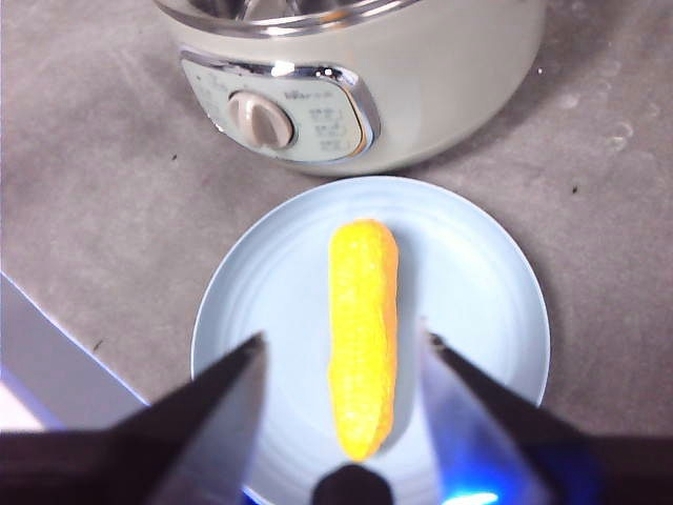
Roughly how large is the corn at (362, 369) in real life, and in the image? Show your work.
Actual span ≈ 12.7 cm
Endpoints: (362, 460), (364, 220)
Span in pixels = √((364 - 362)² + (460 - 220)²) = 240 px
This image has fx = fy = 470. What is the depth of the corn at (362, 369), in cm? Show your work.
Depth = focal length × actual span / span in pixels = 470 × 12.7 / 240 = 24.9 cm
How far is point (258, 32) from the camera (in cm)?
23.3
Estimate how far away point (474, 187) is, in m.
0.314
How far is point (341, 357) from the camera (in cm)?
25.2
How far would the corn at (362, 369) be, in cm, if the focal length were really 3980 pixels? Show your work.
Depth = focal length × actual span / span in pixels = 3980 × 12.7 / 240 = 210.6 cm
